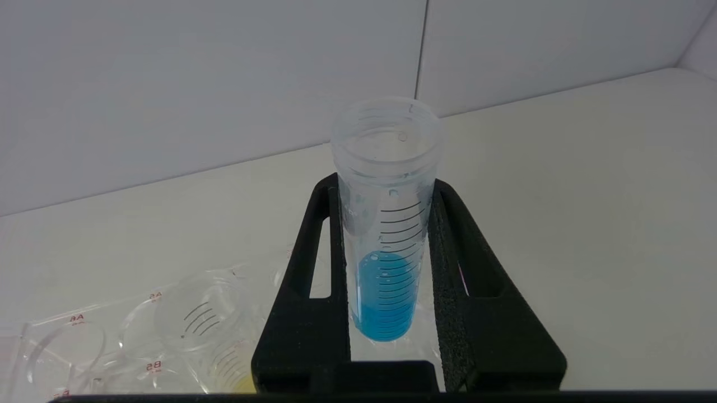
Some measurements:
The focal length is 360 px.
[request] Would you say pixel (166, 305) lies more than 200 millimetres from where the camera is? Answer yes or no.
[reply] yes
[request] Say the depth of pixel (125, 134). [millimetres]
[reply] 302 millimetres
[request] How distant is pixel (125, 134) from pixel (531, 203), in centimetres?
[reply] 35.7 centimetres
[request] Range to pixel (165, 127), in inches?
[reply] 12.2 inches
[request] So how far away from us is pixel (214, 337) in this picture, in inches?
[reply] 9.5 inches
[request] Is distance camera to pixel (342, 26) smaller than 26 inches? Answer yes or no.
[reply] yes
